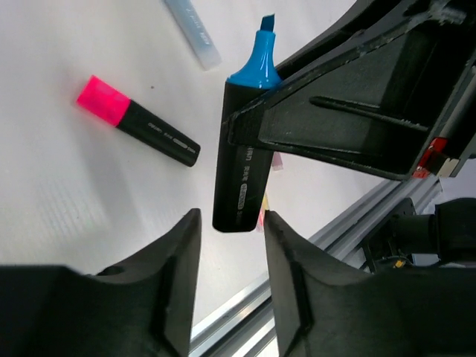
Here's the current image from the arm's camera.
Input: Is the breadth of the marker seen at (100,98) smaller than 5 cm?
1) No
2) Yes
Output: 2
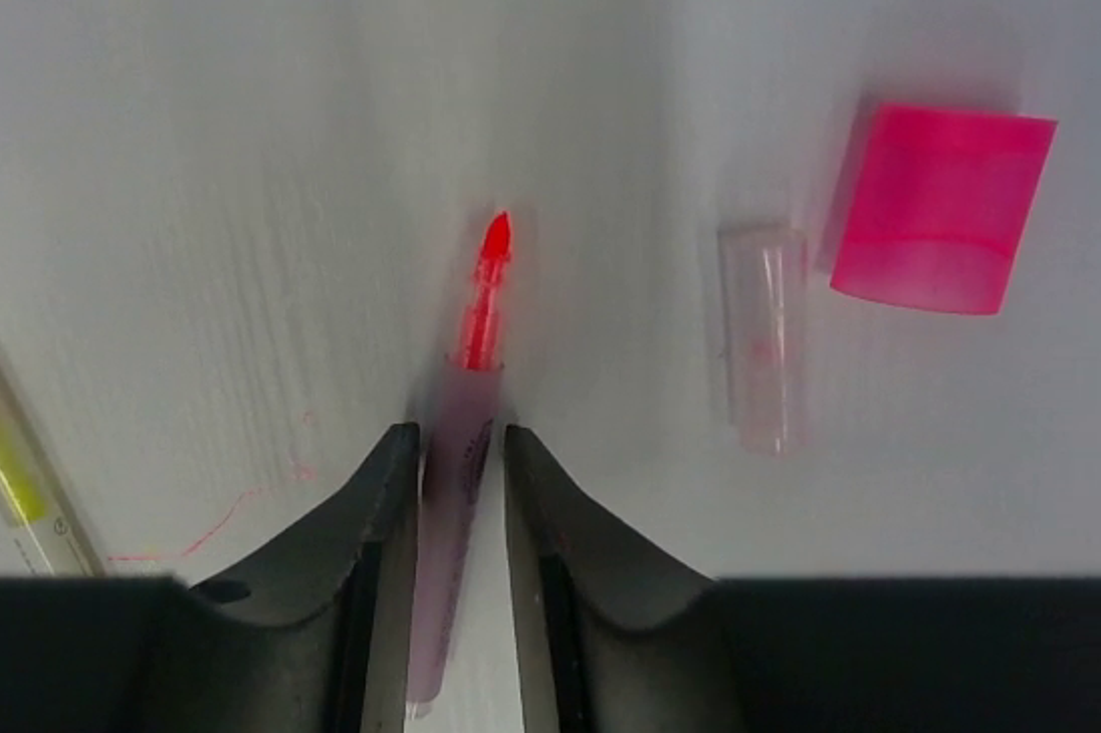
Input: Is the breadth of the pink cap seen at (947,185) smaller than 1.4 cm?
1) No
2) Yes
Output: 1
